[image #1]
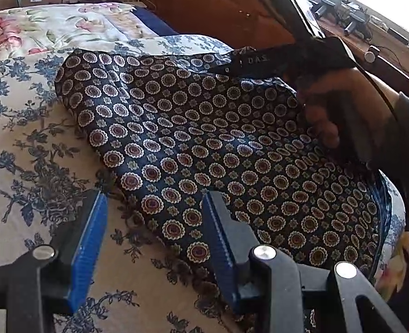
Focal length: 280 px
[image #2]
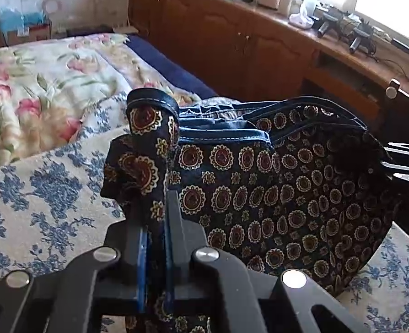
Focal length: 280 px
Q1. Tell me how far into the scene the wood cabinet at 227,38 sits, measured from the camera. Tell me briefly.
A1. I'd estimate 144 cm.

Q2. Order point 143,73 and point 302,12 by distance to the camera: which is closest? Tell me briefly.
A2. Pretty sure it's point 143,73.

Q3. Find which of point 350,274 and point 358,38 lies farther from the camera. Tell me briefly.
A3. point 358,38

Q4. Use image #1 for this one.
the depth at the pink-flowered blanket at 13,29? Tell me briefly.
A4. About 83 cm.

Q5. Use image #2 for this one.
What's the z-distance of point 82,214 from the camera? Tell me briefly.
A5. It's about 25 cm away.

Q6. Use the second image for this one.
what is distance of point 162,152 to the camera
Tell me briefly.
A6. Roughly 10 cm.

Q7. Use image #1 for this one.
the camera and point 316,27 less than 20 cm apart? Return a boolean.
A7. false

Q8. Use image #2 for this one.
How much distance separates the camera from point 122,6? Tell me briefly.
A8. It's about 184 cm away.

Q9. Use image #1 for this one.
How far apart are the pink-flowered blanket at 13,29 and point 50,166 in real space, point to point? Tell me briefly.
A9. That's roughly 101 cm.

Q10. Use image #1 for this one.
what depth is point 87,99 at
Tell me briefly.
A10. Looks like 24 cm.

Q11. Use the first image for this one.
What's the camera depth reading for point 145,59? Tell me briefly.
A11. Its depth is about 31 cm.

